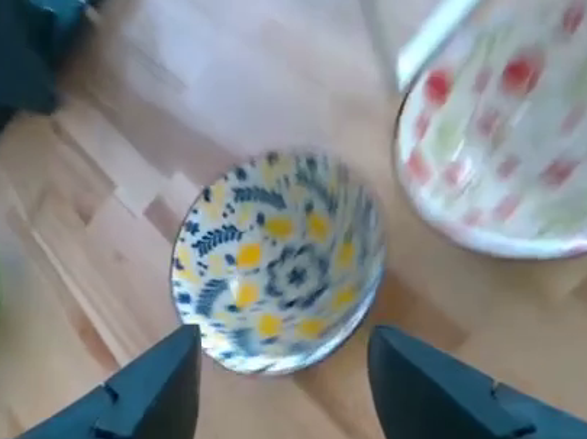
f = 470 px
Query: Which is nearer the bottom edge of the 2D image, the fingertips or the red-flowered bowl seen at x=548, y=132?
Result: The fingertips.
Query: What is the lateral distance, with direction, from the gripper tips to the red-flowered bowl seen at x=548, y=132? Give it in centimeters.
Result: Right by 15.0 cm.
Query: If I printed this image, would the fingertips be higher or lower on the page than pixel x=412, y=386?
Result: Higher.
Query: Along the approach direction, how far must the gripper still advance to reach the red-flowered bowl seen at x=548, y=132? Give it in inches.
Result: Around 6.3 in.
